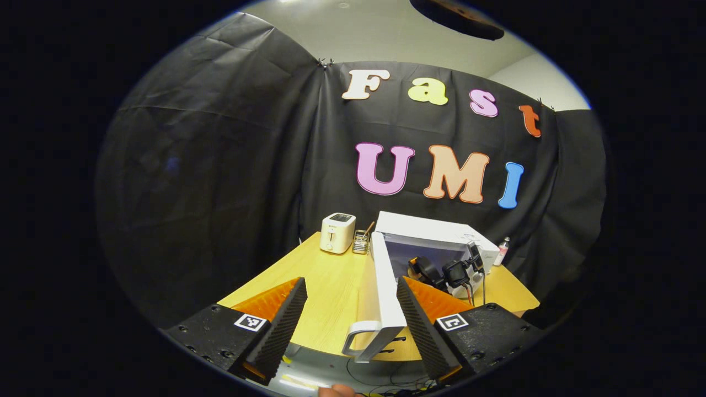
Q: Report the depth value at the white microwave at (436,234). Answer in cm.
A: Approximately 50.5 centimeters
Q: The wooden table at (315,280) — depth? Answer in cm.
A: Approximately 55.8 centimeters
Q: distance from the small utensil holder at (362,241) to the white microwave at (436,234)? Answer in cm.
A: Approximately 42.3 centimeters
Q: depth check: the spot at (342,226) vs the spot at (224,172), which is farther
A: The spot at (342,226)
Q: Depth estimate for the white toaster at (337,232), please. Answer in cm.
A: Approximately 75.9 centimeters
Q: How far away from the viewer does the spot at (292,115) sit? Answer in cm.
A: Approximately 80.2 centimeters
